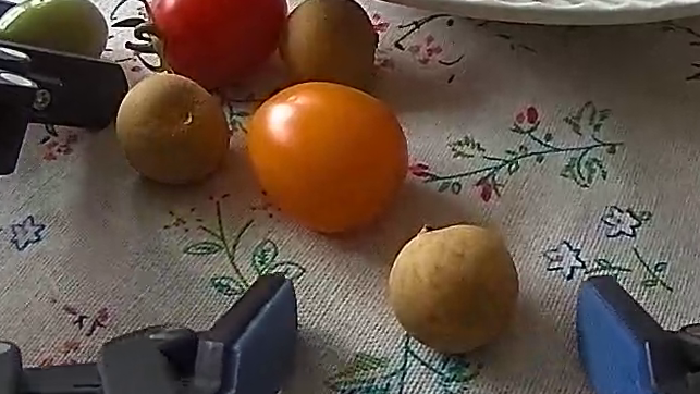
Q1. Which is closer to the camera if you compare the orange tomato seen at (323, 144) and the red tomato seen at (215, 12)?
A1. The orange tomato is closest.

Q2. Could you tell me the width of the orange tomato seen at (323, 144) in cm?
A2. It's about 3.4 cm across.

